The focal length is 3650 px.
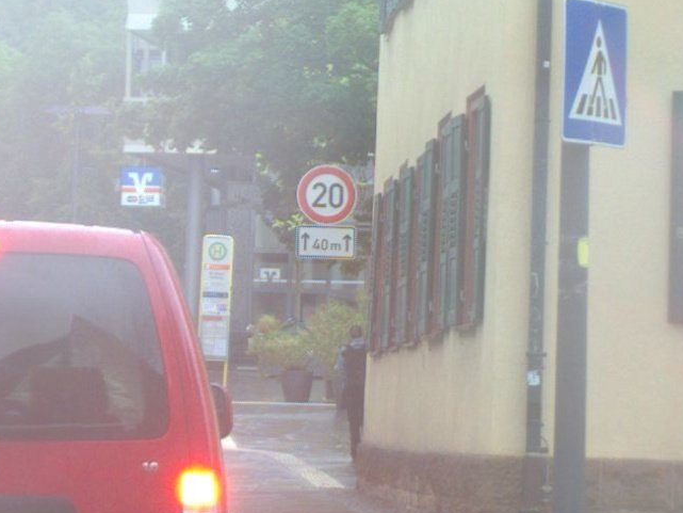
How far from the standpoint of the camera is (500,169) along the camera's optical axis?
26612 millimetres

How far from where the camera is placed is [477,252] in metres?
27.4

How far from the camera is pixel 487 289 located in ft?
87.9

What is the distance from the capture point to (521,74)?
25.4 metres

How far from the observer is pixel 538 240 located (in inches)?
960

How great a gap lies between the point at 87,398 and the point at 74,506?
328mm

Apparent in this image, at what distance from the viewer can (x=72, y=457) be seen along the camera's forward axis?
11089 millimetres

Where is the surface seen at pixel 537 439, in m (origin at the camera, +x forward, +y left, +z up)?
(24.33, -1.31, -1.22)

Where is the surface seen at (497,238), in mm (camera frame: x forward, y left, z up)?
(26600, -1134, 127)

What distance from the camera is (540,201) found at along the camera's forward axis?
2442 centimetres

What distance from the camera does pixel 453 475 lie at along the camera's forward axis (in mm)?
28532

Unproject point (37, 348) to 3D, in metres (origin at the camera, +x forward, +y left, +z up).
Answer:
(11.04, 0.92, -0.27)

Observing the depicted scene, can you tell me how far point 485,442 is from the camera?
1057 inches

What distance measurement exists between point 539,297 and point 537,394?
2.10ft
